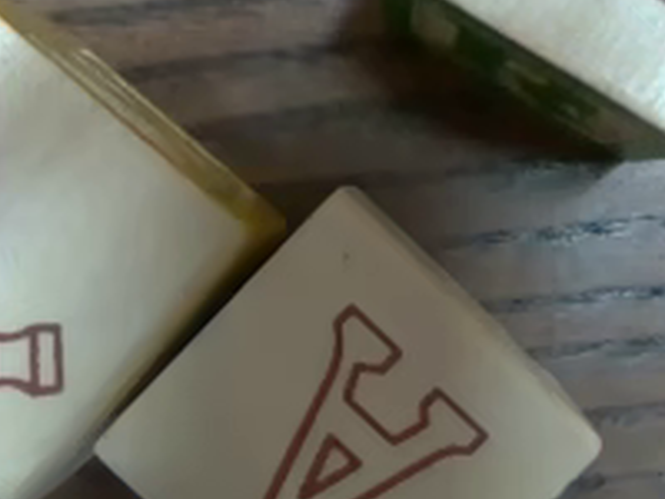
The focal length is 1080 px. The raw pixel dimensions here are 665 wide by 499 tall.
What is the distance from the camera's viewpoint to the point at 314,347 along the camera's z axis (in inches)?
3.32

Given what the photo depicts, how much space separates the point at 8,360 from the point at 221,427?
0.68 inches

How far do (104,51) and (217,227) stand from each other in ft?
0.13

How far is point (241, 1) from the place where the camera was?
0.12 metres

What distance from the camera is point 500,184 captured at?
0.11 meters

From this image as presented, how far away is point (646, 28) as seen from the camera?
0.269ft

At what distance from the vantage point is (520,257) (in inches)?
4.47

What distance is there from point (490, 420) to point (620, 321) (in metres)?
0.04

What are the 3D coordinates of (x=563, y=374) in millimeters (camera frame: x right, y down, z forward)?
(25, 13, 114)

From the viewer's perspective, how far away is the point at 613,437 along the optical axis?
0.373 ft

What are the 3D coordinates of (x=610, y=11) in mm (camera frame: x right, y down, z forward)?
(21, -18, 82)

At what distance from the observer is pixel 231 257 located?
85 mm

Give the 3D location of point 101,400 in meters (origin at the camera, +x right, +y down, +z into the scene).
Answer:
(-0.018, 0.012, 0.087)

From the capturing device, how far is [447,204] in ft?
0.37

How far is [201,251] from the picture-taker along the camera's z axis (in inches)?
3.35

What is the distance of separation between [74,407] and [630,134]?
5.2 cm
